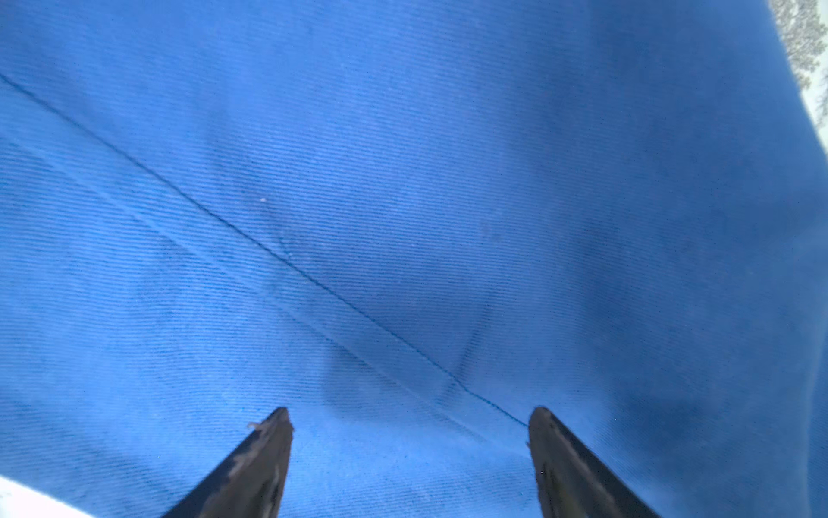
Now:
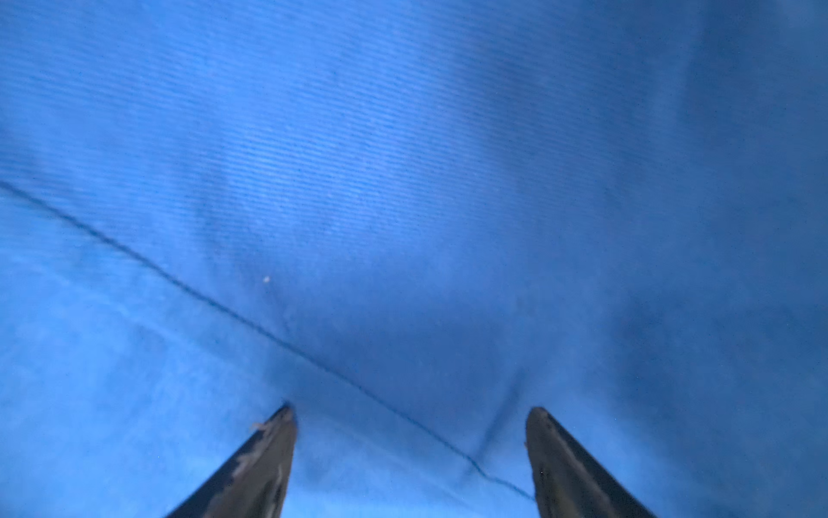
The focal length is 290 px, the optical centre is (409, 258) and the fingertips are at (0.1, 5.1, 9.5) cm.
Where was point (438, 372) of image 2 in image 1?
[416, 289]
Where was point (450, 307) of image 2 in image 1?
[421, 230]
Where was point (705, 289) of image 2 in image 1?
[650, 205]
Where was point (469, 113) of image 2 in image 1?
[421, 56]
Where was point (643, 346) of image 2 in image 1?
[600, 261]
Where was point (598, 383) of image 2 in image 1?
[564, 302]
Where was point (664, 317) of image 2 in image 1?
[615, 232]
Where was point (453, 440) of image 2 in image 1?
[435, 356]
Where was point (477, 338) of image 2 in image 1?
[448, 258]
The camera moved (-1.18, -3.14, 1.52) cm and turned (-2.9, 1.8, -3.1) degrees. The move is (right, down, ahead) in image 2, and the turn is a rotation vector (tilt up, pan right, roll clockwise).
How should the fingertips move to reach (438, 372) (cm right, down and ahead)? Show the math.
Match in image 1: (416, 289)
Lens distortion: small
Without the rotation = (416, 289) rotated by (2.9, -1.8, 3.1) degrees = (406, 274)
Disparity in y = 274 - 372 = -98 px
Pixels from centre = 274 - 258 = 16 px
Depth = (focal length * move down - pixels from centre * move ahead) / disparity = (290 * (-3.14) - 16 * 1.52) / (-98) = (-910.6 - 24.32) / (-98) = -934.92 / (-98) = 9.5 cm
Right of the camera: about 1.0 cm
Down from the camera: about 3.5 cm
From the fingertips = (right, down, depth) - fingertips = (1.0, 3.5, 9.5) - (0.1, 5.1, 9.5) = (0.9, -1.6, 0.0) cm
Between the fingers? maybe
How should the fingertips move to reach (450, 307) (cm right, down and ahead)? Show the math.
Match in image 1: (421, 230)
Lens distortion: small
Without the rotation = (421, 230) rotated by (2.9, -1.8, 3.1) degrees = (414, 216)
Disparity in y = 216 - 307 = -91 px
Pixels from centre = 216 - 258 = -42 px
Depth = (focal length * move down - pixels from centre * move ahead) / disparity = (290 * (-3.14) - (-42) * 1.52) / (-91) = (-910.6 - (-63.84)) / (-91) = -846.76 / (-91) = 9.3 cm
Right of the camera = (x - centre x) * depth / focal length = (450 - 409) * 9.3 / 290 = 1.3 cm
Down from the camera = (y - centre y) * depth / focal length = (307 - 258) * 9.3 / 290 = 1.6 cm
From the fingertips = (right, down, depth) - fingertips = (1.3, 1.6, 9.3) - (0.1, 5.1, 9.5) = (1.2, -3.5, -0.2) cm
Between the fingers? no
